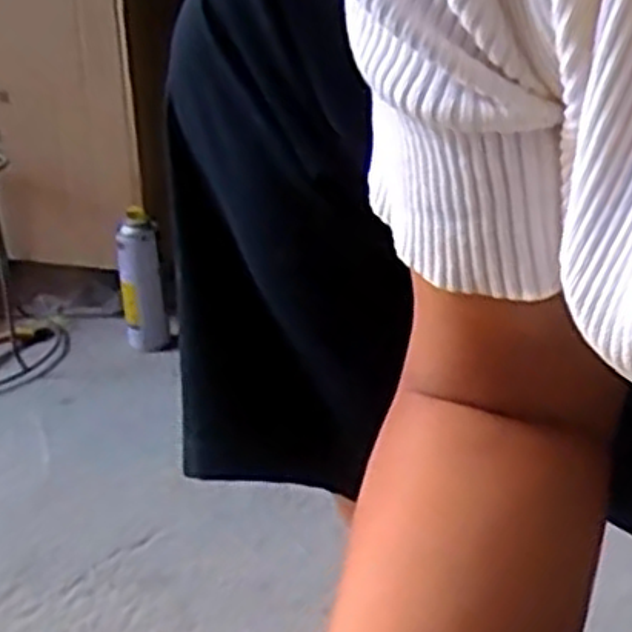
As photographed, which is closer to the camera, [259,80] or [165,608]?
[259,80]

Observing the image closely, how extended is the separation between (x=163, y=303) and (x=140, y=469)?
0.947 feet

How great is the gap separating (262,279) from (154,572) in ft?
1.34

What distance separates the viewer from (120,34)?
1088mm

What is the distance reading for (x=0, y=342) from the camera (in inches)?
46.18

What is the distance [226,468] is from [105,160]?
1003 millimetres

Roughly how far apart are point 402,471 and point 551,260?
98 millimetres

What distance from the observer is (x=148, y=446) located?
3.207 feet

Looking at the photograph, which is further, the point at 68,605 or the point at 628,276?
the point at 68,605

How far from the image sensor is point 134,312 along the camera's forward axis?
3.857ft

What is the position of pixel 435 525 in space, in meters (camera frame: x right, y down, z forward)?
(0.038, 0.067, 0.313)

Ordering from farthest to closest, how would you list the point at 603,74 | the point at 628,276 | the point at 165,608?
the point at 165,608, the point at 628,276, the point at 603,74

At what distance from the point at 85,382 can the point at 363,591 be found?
2.811 feet

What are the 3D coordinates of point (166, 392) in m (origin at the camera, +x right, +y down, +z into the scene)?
(-0.163, 0.084, 1.065)

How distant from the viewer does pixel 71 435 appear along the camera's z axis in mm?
1005

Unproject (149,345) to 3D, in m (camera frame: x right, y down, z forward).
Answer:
(-0.200, 0.035, 1.172)

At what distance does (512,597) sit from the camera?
0.994ft

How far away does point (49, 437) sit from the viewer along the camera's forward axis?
3.284 ft

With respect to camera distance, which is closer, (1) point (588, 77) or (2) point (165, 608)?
(1) point (588, 77)

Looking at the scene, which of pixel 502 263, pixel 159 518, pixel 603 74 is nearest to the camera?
pixel 603 74

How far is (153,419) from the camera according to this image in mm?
1021

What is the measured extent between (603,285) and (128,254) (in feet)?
3.07

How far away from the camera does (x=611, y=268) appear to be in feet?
0.80
